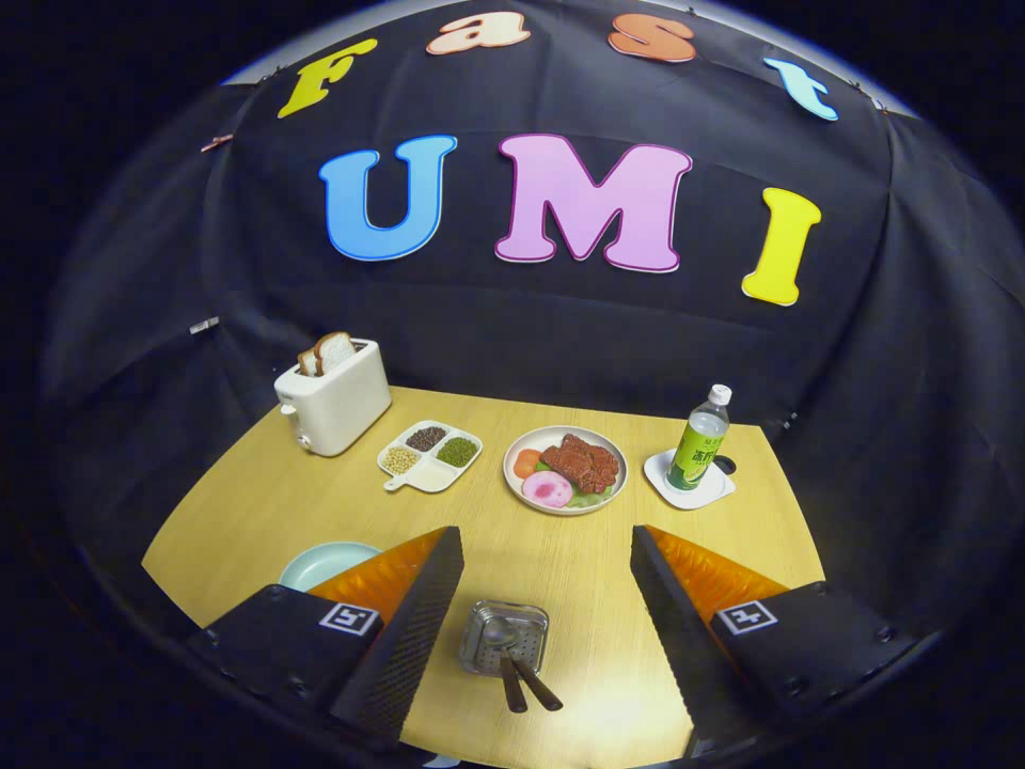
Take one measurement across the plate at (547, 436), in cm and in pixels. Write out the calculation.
Real span ≈ 20.2 cm
Edges: (503, 470), (627, 470)
Span in the image = 627 − 503 = 124 px
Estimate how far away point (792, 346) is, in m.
0.637
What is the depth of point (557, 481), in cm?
52.7
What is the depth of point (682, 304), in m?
0.616
